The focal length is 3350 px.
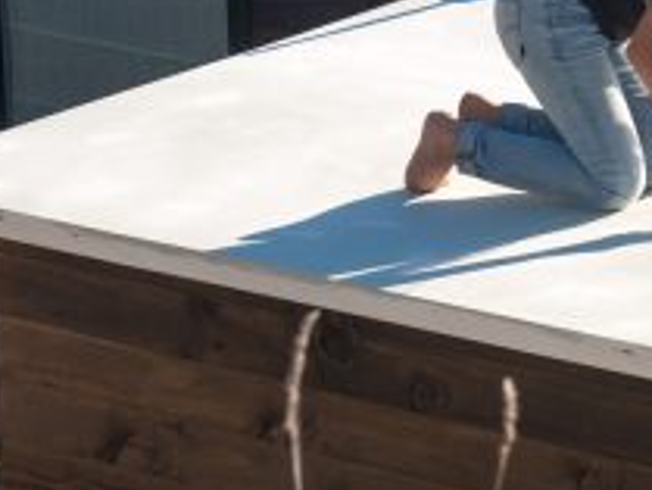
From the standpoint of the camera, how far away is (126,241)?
7771 millimetres

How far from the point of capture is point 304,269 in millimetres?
7431

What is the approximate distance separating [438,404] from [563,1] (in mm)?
1088

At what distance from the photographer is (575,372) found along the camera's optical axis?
7164 mm

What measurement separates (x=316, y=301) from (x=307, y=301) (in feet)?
0.12

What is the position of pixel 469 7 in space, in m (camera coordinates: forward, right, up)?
(9.97, 0.43, 0.70)

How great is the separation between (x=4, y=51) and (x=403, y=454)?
728 centimetres

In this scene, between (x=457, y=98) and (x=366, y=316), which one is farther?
(x=457, y=98)

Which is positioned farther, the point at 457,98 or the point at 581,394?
the point at 457,98

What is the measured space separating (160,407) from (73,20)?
6511mm

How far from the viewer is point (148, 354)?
8.05m

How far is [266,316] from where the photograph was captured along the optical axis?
305 inches

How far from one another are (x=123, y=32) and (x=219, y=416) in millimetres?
6489

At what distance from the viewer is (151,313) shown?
26.3 feet

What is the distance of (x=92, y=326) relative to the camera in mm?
8158

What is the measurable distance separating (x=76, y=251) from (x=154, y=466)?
23.1 inches

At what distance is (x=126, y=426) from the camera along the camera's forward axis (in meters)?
8.17

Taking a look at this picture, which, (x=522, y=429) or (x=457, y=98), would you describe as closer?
(x=522, y=429)

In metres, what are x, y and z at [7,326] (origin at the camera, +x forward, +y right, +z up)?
(8.37, -0.78, -0.20)

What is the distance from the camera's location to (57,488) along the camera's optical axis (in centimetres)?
839

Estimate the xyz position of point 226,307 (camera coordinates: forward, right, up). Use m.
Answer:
(7.82, -0.23, -0.14)
